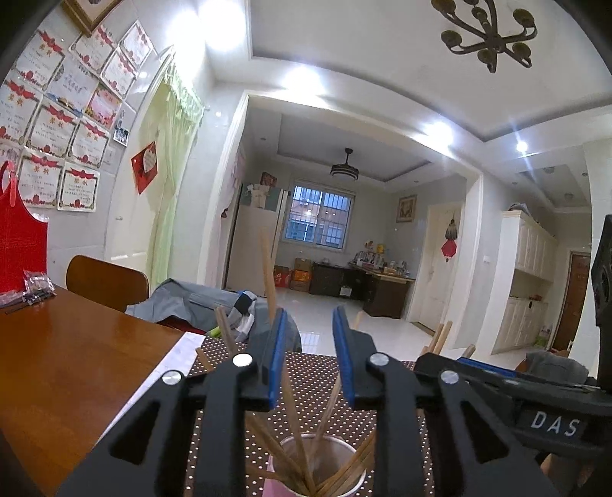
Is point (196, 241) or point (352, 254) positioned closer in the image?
point (196, 241)

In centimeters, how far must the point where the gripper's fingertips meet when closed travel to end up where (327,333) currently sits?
270.7

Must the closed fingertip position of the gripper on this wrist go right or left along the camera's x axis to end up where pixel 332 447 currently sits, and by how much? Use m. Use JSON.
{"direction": "right", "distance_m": 0.023}

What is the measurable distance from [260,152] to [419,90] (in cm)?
308.8

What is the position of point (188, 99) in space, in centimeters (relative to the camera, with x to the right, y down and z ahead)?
(-97.0, -127.4, 141.4)

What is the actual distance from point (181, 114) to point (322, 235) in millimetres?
3725

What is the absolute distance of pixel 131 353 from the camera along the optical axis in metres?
0.338

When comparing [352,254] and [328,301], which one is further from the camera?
[352,254]

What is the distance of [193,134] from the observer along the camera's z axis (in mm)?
1816

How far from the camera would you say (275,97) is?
199.1cm

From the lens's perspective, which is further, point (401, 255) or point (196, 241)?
point (401, 255)

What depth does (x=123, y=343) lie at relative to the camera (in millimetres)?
360

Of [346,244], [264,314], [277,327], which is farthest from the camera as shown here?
[346,244]

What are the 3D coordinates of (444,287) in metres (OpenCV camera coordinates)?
(2.104, 0.481, 3.165)

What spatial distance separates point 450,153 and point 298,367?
9.824 feet

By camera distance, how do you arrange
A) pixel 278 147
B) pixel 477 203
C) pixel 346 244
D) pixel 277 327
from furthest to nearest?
pixel 346 244 > pixel 278 147 > pixel 477 203 > pixel 277 327

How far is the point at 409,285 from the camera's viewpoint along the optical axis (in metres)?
3.736

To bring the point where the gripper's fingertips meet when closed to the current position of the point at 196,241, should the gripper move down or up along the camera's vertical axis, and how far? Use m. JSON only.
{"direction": "up", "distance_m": 0.173}

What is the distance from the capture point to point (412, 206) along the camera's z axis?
4179 mm

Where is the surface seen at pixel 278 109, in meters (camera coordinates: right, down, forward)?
(-0.324, -1.605, 2.208)

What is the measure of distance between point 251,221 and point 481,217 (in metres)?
3.346

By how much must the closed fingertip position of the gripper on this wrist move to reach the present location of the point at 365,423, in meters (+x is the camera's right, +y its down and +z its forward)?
(0.097, 0.249, 0.186)

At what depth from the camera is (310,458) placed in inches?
6.09

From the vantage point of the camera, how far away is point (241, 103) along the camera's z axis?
76.64 inches

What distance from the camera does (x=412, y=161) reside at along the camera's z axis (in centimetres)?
337.8

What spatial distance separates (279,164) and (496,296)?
14.820 ft

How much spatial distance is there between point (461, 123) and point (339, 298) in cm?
369.2
